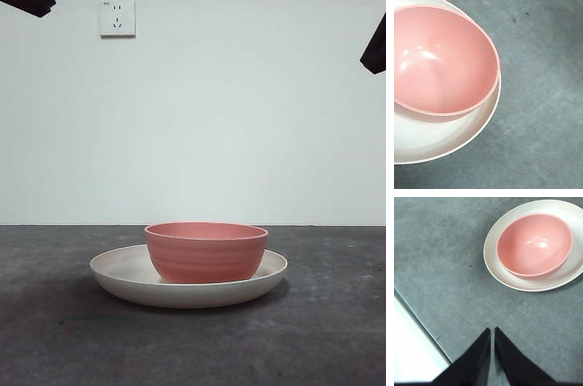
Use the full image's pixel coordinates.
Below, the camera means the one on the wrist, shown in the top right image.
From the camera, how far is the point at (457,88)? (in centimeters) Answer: Estimated at 35.7 centimeters.
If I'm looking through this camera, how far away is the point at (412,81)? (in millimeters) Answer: Approximately 357 millimeters.
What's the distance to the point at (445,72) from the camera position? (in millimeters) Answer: Roughly 368 millimeters from the viewpoint.
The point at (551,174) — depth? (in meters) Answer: Close to 0.362 meters.
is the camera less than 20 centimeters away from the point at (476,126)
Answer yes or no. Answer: no
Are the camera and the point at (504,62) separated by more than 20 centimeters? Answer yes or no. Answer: yes
